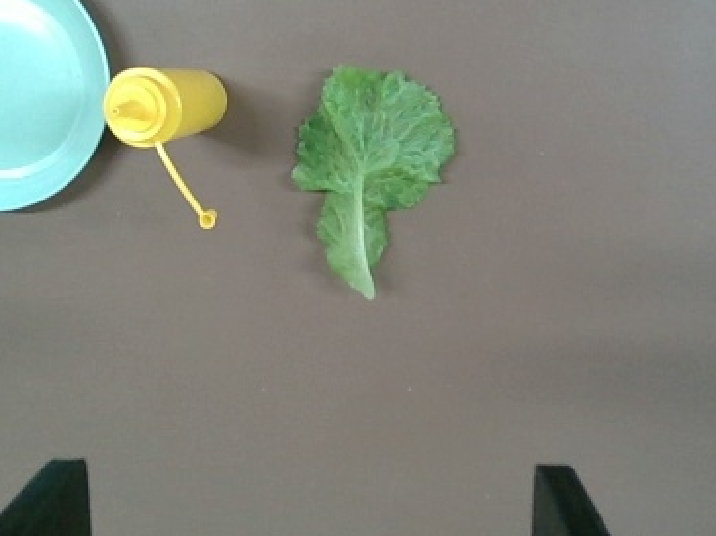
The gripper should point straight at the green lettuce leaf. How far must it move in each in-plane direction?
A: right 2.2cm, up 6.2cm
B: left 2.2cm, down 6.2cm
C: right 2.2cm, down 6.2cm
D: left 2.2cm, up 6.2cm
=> A
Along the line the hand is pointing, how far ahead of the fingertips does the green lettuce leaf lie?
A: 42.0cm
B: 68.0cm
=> A
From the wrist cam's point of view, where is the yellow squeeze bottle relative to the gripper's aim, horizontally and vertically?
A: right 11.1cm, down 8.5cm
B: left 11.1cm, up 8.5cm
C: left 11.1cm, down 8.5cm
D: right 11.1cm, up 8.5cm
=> B
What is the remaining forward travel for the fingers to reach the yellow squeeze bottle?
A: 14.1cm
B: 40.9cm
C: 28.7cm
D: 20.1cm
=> C
